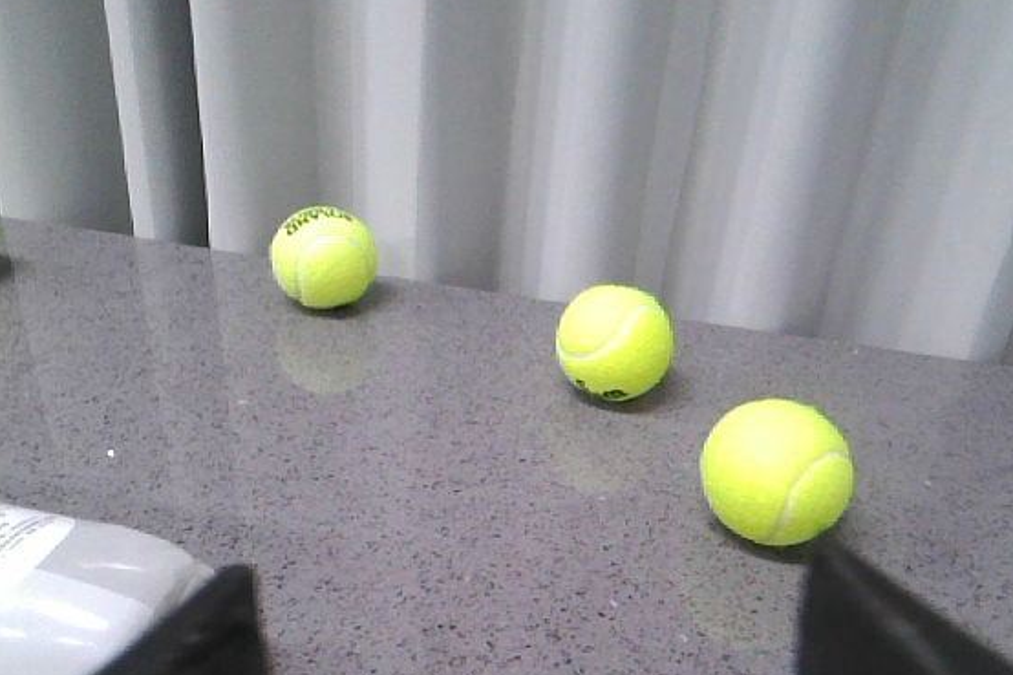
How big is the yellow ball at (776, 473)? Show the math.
True span ~ 6.6 cm
Edge pixels: (762, 399), (791, 545)
Span in pixels = sqrt((791 - 762)**2 + (545 - 399)**2) = 149 px
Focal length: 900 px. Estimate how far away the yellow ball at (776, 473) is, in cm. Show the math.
Depth = focal length * true span / span in pixels = 900 * 6.6 / 149 = 39.9 cm
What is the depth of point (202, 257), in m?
0.667
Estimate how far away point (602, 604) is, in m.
0.380
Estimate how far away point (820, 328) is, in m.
0.664
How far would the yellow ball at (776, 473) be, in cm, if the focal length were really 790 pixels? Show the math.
Depth = focal length * true span / span in pixels = 790 * 6.6 / 149 = 35.0 cm
